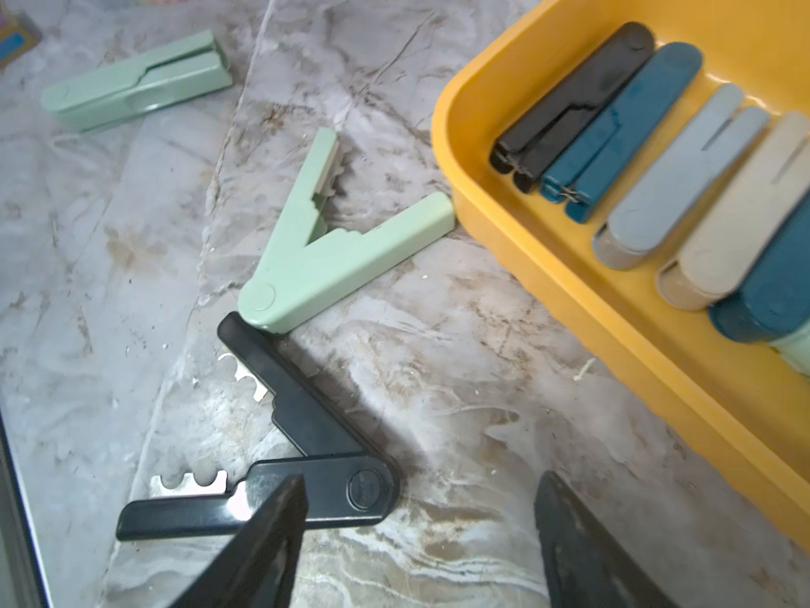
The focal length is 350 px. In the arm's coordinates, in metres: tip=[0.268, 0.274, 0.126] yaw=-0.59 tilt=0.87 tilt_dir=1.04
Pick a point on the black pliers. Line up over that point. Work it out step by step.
Black pliers: at (341, 492)
Spot straight below the gripper: (436, 472)
Error right in the picture ≈ -0.045 m
Error up in the picture ≈ -0.008 m
Picture right, in the arm's axes = (cos(yaw), sin(yaw)) = (cos(-0.59), sin(-0.59)) = (0.831, -0.556)
Picture up, in the arm's axes = (-sin(yaw), cos(yaw)) = (0.556, 0.831)
Move = error right · picture right + error up · picture up = -0.045 · (0.831, -0.556) + (-0.008) · (0.556, 0.831) = (-0.042, 0.018) m
Goal = tip + move = (0.268, 0.274) + (-0.042, 0.018) = (0.226, 0.292) m
Distance to move = √((-0.042)² + 0.018²) = 0.046 m
Lined up to begin with (within 0.02 m)? 0.046 ≥ 0.02, so no
